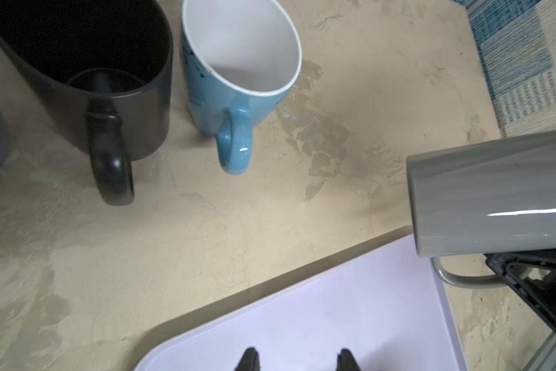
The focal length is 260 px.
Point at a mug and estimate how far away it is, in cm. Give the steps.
Location: (516, 191)
Edge pixels: (514, 137), (528, 249)
Apparent span = √((528 − 514)² + (249 − 137)²) = 113 px
Actual span ≈ 7.2 cm
Depth = focal length × actual span ÷ apparent span = 260 × 7.2 ÷ 113 = 16.6 cm
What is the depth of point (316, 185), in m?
0.307
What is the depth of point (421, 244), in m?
0.186
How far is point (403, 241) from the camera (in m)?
0.360
